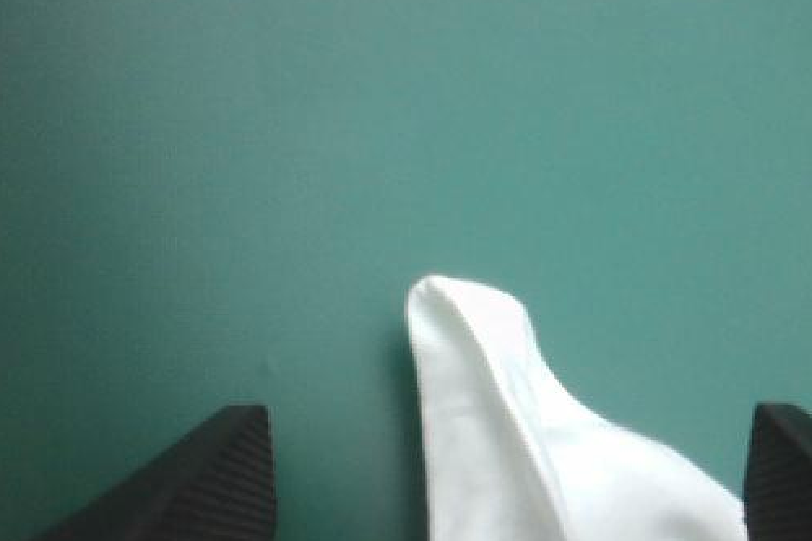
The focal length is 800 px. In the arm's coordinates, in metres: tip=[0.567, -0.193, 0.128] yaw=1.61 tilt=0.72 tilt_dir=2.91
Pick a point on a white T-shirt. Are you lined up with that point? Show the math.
White T-shirt: pixel (531, 533)
Spot straight below the gripper: (471, 476)
Gap right in the picture ≈ 0.012 m
Gap up in the picture ≈ -0.010 m
Picture right, in the arm's axes = (cos(yaw), sin(yaw)) = (cos(1.61), sin(1.61)) = (-0.039, 0.999)
Picture up, in the arm's axes = (-sin(yaw), cos(yaw)) = (-0.999, -0.039)
Move = gap right × picture right + gap up × picture up = 0.012 × (-0.039, 0.999) + (-0.010) × (-0.999, -0.039) = (0.010, 0.012) m
Goal = tip + move = (0.567, -0.193) + (0.010, 0.012) = (0.577, -0.181) m
Length of the move = √(0.010² + 0.012²) = 0.016 m
Lined up (within 0.02 m)? 0.016 < 0.02, so yes
